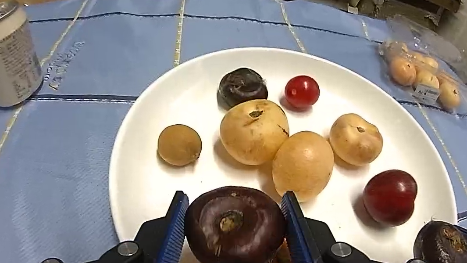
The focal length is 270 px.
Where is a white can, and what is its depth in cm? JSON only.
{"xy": [20, 75], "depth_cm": 18.6}
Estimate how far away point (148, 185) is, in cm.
15.6
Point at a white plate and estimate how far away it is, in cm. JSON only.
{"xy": [184, 97], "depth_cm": 21.0}
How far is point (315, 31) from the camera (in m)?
0.38
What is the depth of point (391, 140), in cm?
22.4
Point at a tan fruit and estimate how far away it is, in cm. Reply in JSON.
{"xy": [303, 164], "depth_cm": 15.7}
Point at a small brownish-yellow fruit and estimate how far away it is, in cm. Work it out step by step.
Location: (179, 146)
Edges: (157, 145), (201, 145)
Apparent size = 201 - 157 = 44 px
Physical size ~ 2.9 cm
Distance = focal length * physical size / apparent size = 270 * 2.9 / 44 = 17.8 cm
